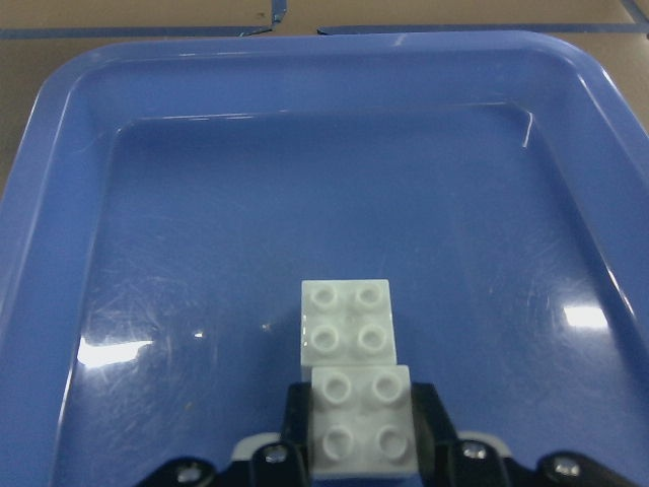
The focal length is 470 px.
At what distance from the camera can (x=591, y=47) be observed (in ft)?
0.957

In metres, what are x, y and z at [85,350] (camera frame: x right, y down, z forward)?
(-0.091, 0.041, 0.174)

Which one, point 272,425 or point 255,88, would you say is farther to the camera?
point 255,88

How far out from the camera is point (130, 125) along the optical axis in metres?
0.238

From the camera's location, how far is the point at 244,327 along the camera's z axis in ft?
0.594

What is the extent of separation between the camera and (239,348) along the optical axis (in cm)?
17.6

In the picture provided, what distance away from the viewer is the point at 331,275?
0.195 metres

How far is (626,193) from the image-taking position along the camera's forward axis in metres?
0.196

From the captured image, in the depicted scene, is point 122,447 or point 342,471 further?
point 122,447

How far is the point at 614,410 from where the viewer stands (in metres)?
0.167

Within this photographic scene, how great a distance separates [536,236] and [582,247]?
0.020 meters

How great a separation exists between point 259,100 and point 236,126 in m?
0.017

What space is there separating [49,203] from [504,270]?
18.6cm

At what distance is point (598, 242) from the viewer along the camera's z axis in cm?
20.5

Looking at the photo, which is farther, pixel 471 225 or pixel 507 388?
pixel 471 225

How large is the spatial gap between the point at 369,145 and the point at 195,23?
0.148 metres

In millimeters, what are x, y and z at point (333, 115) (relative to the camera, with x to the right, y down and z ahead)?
(1, -66, 248)
